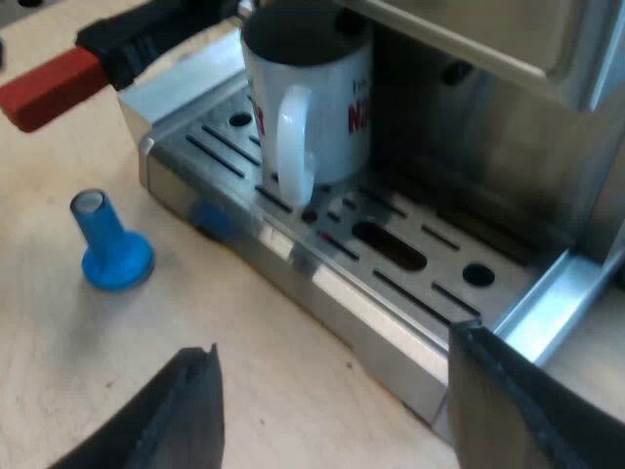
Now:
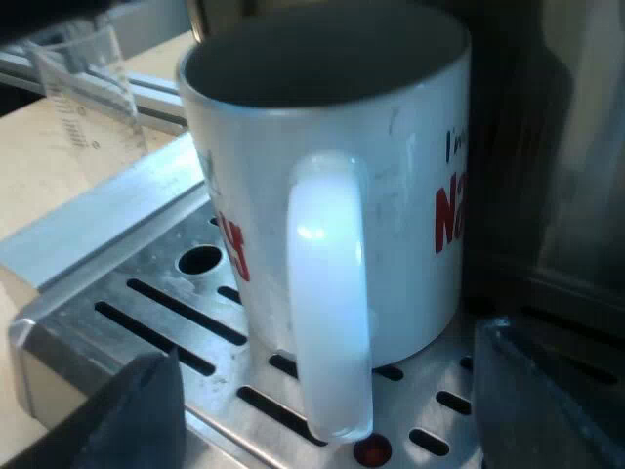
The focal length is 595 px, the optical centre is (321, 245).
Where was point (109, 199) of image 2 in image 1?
[189, 74]
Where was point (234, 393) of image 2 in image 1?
[254, 188]
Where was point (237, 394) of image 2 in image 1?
[255, 188]
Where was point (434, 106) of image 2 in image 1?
[347, 70]
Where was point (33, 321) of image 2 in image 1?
[154, 141]
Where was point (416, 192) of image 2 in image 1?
[338, 105]
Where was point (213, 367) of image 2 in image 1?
[244, 175]
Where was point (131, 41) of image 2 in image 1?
out of view
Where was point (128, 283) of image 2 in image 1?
[202, 127]
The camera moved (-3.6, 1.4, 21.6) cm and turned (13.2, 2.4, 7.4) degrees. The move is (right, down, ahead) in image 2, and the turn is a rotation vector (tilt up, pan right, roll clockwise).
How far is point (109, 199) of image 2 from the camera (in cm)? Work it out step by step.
In image 1: (189, 74)
Lens distortion: small
Corrected for the turn = (189, 74) rotated by (-13.2, -2.4, -7.4) degrees = (156, 233)
Parallax in x = 156 - 109 = 47 px
Pixels from centre = 156 - 321 = -165 px
Depth = (focal length · move right - pixels from centre · move ahead) / parallax = (595 · (-3.6) - (-165) · 21.6) / 47 = (-2142 - (-3564)) / 47 = 1422 / 47 = 30.3 cm
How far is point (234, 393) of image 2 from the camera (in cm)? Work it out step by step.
In image 1: (254, 188)
Lens distortion: small
Corrected for the turn = (254, 188) rotated by (-13.2, -2.4, -7.4) degrees = (230, 336)
Parallax in y = 336 - 393 = -57 px
Pixels from centre = 336 - 245 = 91 px
Depth = (focal length · move down - pixels from centre · move ahead) / parallax = (595 · 1.4 - 91 · 21.6) / (-57) = (833 - 1965.6) / (-57) = -1132.6 / (-57) = 19.9 cm
